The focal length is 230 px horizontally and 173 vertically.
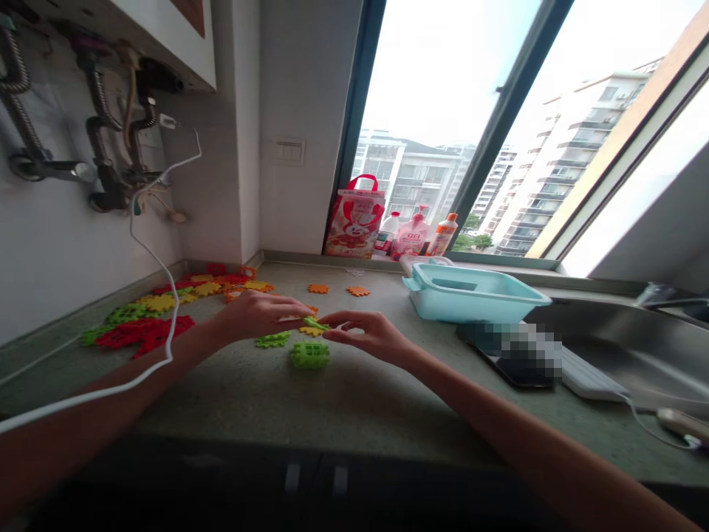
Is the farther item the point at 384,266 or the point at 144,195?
the point at 384,266

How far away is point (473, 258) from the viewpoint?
1.078 m

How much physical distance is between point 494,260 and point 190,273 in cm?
117.5

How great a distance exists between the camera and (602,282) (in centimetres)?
96.8

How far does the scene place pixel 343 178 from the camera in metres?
0.755

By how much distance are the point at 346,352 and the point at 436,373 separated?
0.485 ft

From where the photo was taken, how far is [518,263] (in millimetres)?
1081

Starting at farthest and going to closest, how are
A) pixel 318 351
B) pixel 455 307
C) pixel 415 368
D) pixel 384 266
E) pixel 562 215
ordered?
pixel 562 215
pixel 384 266
pixel 455 307
pixel 318 351
pixel 415 368

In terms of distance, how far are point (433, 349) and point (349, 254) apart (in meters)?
0.459

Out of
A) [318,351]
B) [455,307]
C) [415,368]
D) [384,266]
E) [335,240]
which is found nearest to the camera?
[415,368]

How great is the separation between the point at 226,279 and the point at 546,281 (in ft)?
3.576

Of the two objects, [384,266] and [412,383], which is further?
[384,266]

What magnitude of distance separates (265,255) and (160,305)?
402 mm

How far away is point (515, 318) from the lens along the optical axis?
55.5 cm

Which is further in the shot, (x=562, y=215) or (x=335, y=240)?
(x=562, y=215)

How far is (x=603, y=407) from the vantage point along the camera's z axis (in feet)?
1.370

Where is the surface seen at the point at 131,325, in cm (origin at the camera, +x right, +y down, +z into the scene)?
(-38.9, 13.8, 33.7)

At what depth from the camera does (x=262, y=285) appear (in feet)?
1.887

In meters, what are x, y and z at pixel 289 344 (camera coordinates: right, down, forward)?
(-0.118, 0.182, 0.391)

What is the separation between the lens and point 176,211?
0.501 metres

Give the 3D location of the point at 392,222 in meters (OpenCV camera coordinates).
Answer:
(0.131, -0.216, 0.891)

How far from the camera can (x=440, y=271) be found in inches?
25.56

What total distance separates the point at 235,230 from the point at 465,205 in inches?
29.25
